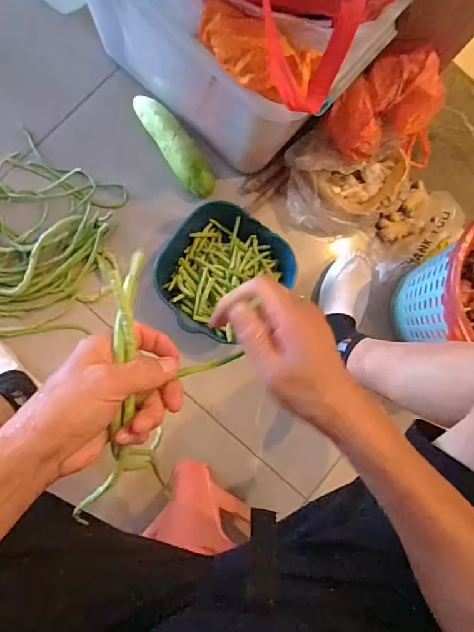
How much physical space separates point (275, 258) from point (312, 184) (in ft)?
0.464

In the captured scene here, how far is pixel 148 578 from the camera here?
0.390 meters

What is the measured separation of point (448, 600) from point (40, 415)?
31.7 centimetres

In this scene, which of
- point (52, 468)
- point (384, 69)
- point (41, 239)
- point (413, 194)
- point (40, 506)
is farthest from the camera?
point (413, 194)

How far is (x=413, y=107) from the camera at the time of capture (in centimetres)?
71.0

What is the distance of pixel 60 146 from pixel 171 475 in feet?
2.026

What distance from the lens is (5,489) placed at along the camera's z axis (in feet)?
0.904

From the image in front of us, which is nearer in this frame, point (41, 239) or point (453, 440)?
point (453, 440)

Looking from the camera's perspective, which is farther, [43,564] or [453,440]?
[453,440]

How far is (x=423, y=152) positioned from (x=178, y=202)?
465 millimetres

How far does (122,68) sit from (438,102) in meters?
0.551

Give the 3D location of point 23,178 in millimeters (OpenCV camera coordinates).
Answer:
(-383, -248, 792)

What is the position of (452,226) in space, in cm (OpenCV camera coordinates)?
(38.1, -15.8, 78.0)

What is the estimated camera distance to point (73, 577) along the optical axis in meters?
0.373

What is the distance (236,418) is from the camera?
0.793 meters

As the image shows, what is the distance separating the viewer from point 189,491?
0.671 metres

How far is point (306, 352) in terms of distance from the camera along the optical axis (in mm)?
317

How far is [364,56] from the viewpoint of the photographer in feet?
1.940

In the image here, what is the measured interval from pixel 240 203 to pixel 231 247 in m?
0.107

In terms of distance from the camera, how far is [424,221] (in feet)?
2.743

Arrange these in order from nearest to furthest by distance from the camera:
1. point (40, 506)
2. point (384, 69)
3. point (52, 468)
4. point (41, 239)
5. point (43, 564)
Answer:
point (52, 468) < point (43, 564) < point (40, 506) < point (384, 69) < point (41, 239)

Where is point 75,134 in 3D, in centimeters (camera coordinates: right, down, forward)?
(-29.6, -33.2, 80.7)

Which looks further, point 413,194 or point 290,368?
point 413,194
